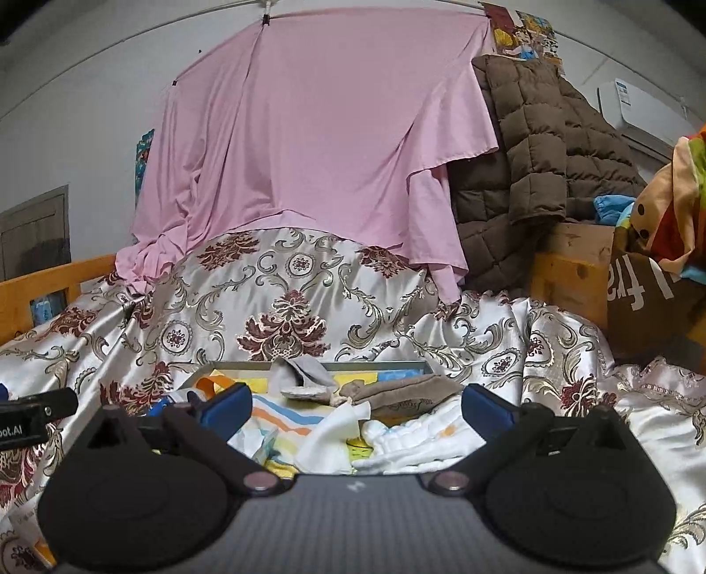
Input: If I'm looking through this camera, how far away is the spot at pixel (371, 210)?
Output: 1.011m.
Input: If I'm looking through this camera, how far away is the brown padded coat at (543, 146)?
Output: 0.523m.
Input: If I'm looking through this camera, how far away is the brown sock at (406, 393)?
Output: 0.324m.
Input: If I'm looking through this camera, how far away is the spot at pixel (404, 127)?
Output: 0.978m.
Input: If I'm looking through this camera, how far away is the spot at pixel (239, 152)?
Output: 1.004m.
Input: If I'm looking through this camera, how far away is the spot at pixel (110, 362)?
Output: 0.398m.
